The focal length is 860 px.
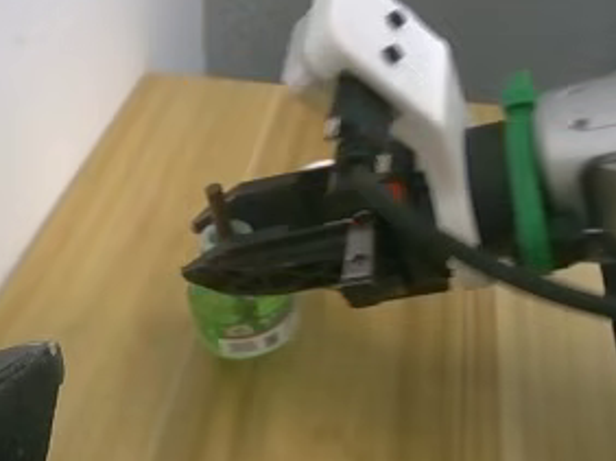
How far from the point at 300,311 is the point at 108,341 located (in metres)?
0.095

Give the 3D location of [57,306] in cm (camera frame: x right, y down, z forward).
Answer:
(-12.8, 3.9, 43.3)

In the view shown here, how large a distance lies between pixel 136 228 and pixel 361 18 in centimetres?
25.1

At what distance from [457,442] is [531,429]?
35mm

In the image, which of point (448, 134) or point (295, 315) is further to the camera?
point (295, 315)

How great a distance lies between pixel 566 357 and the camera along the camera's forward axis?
1.361 ft

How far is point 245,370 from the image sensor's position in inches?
15.87

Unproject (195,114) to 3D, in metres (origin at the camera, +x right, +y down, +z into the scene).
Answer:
(-0.080, -0.081, 0.609)

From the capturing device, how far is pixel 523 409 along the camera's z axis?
388 millimetres

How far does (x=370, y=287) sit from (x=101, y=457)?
142mm

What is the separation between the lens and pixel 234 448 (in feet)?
1.204

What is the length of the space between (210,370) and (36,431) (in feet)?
1.031

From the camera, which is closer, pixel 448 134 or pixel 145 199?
pixel 448 134

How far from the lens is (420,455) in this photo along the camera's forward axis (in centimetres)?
36.6

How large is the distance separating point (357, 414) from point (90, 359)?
12.9 cm

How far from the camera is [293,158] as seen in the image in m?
0.557

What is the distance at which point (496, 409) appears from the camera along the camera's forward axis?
1.270 feet

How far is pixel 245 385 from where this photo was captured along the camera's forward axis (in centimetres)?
39.6

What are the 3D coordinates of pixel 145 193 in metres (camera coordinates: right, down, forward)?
(-0.099, -0.022, 0.521)

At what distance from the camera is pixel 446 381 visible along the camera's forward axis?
0.399 m
